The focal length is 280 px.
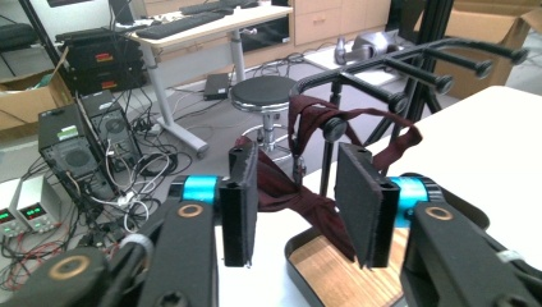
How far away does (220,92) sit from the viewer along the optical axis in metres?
2.14

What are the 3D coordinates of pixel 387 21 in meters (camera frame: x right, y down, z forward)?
(1.398, -1.586, 3.301)

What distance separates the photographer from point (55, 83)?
193.2 centimetres

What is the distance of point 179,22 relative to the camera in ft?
4.15

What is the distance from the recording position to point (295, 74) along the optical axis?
2.43 m

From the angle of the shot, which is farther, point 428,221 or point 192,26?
point 192,26

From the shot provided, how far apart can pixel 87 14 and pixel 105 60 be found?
45.0 centimetres

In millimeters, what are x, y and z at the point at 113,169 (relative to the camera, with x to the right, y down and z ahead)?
(-823, 83, 1438)

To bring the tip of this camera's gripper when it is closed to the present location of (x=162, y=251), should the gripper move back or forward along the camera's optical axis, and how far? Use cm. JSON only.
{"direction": "back", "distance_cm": 5.3}

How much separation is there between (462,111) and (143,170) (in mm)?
1412

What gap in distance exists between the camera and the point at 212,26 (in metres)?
1.25

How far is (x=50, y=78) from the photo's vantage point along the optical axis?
1862 millimetres

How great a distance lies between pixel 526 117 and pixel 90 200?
1.45m

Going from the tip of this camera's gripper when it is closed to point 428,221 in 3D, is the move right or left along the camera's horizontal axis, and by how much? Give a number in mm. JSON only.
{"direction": "right", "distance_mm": 26}

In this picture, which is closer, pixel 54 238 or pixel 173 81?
pixel 54 238

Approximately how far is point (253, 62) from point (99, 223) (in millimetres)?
1954

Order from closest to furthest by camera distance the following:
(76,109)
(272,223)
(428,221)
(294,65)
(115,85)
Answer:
(428,221)
(272,223)
(76,109)
(115,85)
(294,65)

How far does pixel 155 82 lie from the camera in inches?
60.46

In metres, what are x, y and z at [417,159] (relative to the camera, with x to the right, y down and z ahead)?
(0.215, 0.008, 0.406)

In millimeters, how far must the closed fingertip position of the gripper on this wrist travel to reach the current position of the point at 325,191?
159

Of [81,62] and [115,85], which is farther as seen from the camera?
[115,85]

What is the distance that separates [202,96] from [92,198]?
1.23 m

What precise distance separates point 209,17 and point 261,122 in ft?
2.32

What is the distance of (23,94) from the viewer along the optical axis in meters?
1.72

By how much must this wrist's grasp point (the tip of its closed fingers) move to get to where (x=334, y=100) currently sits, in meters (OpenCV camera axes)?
(0.036, -0.046, 0.089)

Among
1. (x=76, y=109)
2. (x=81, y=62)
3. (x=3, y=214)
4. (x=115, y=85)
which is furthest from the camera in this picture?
(x=115, y=85)

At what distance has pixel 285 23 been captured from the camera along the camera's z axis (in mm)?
2637
